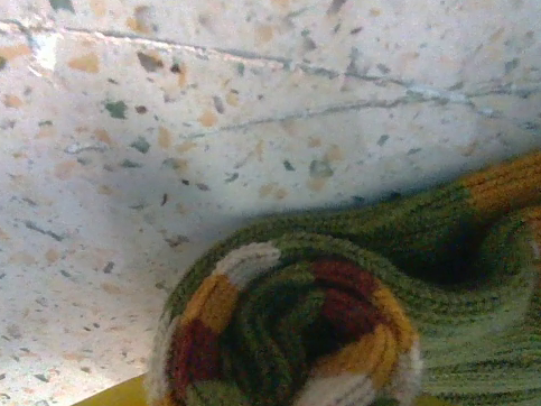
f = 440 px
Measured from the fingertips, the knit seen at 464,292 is 0.045 metres away.
